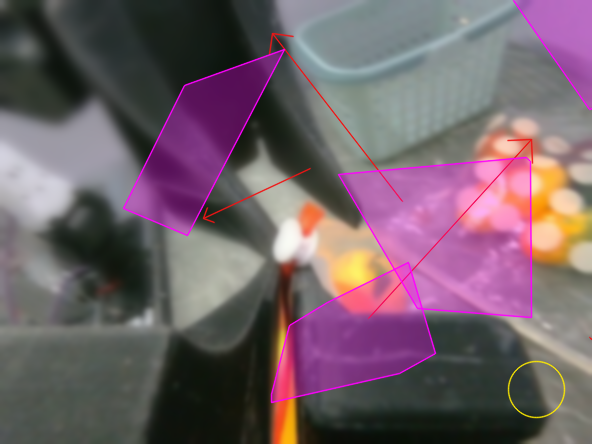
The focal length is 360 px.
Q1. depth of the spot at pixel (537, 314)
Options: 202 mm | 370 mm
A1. 370 mm

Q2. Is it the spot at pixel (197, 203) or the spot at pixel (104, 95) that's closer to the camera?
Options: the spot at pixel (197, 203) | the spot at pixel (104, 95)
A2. the spot at pixel (104, 95)

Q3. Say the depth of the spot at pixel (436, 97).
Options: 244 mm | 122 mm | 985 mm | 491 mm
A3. 491 mm

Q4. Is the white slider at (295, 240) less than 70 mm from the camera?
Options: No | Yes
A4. No

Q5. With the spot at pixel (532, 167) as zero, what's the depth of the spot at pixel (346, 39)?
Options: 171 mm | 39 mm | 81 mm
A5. 171 mm

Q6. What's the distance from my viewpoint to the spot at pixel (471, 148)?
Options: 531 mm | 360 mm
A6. 531 mm

